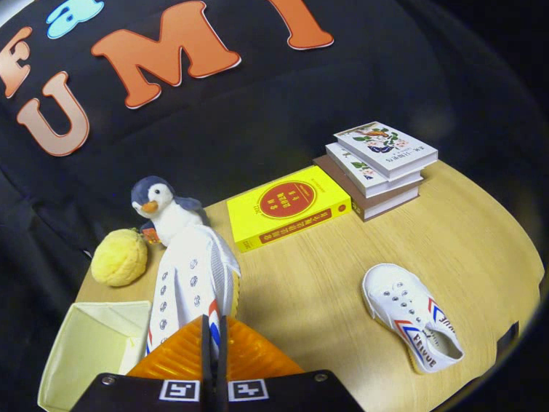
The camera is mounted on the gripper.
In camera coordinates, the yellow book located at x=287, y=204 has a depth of 53.4 cm.
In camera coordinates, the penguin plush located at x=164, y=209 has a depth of 48.4 cm.
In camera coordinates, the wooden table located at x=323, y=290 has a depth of 37.4 cm.
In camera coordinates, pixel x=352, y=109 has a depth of 68.5 cm.
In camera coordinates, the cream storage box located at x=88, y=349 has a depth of 23.1 cm.
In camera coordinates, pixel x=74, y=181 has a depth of 63.5 cm.
